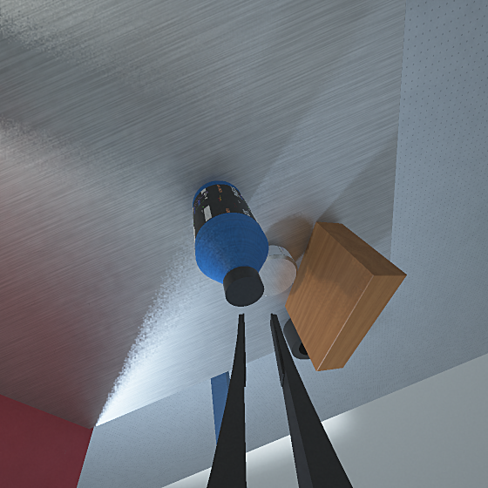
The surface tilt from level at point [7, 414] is 90 degrees.
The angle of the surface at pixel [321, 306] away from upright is 0 degrees.
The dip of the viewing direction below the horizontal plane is 55 degrees.
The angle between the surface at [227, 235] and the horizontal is 57 degrees.
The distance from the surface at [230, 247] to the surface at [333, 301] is 20.0cm.
